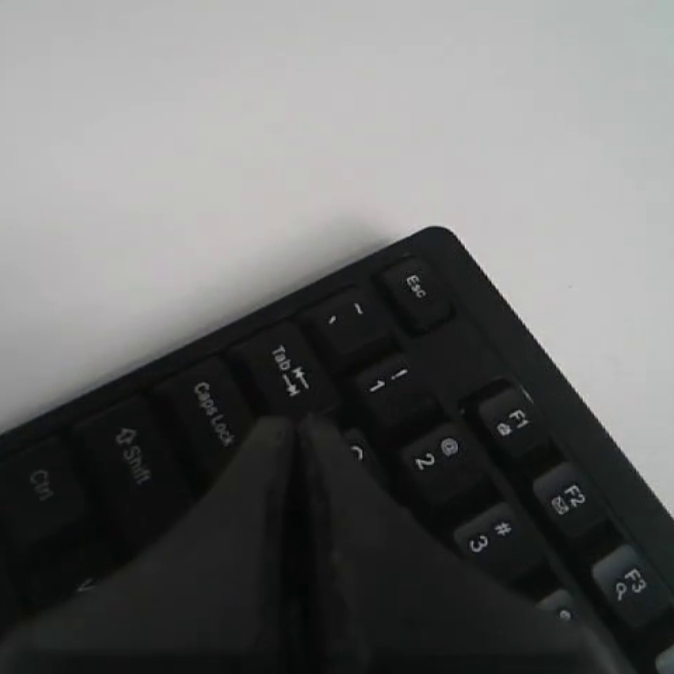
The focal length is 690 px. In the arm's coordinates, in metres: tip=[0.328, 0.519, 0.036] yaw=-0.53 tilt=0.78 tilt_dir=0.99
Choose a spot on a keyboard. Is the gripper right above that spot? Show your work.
Keyboard: pixel (403, 347)
Spot straight below the gripper: (278, 532)
Gap right in the image: about 0.028 m
Gap up in the image: about 0.039 m
Image right, in the arm's axes = (cos(yaw), sin(yaw)) = (cos(-0.53), sin(-0.53)) = (0.863, -0.506)
Image up, in the arm's axes = (-sin(yaw), cos(yaw)) = (0.506, 0.863)
Move = gap right * image right + gap up * image up = 0.028 * (0.863, -0.506) + 0.039 * (0.506, 0.863) = (0.044, 0.019) m
Goal = tip + move = (0.328, 0.519) + (0.044, 0.019) = (0.372, 0.538) m
Distance to move = sqrt(0.044^2 + 0.019^2) = 0.048 m
Lined up (within 0.02 m)? 0.048 >= 0.02, so no
